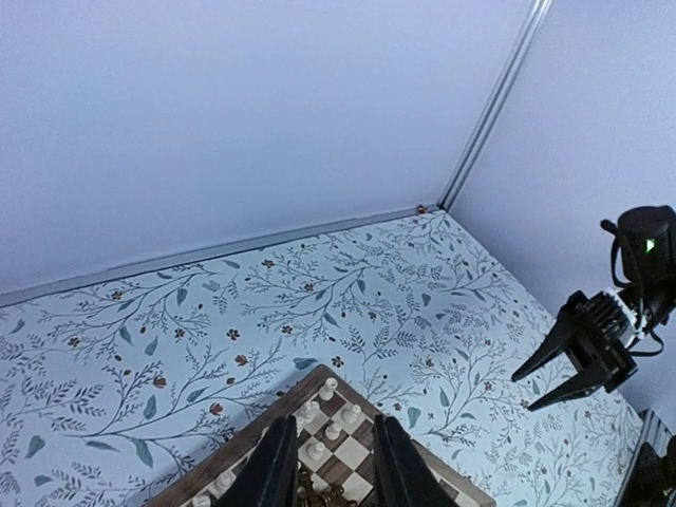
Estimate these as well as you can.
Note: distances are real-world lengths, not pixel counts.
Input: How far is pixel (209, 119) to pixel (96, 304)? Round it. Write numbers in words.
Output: Twenty-nine centimetres
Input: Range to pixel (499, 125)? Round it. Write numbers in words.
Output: Seventy-six centimetres
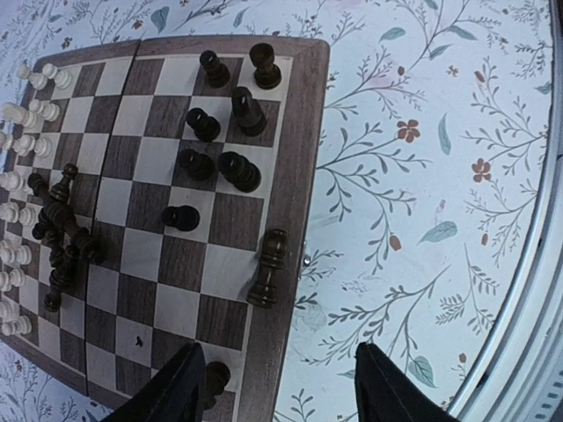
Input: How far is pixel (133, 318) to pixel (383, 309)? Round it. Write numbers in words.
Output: Sixteen centimetres
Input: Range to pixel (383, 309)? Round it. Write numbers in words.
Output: Eighteen centimetres
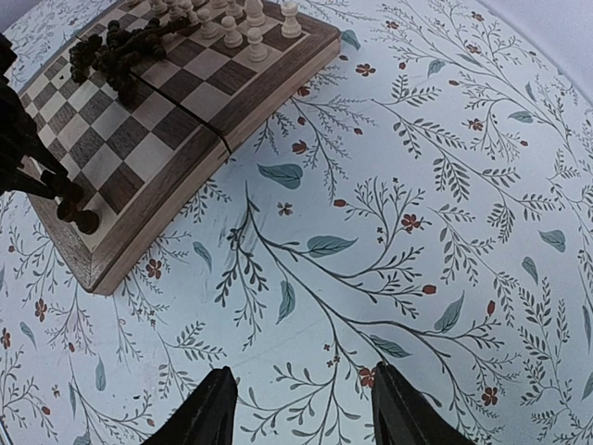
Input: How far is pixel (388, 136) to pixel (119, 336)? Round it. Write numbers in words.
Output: Twenty-five centimetres
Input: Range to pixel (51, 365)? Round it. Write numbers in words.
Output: Eighteen centimetres
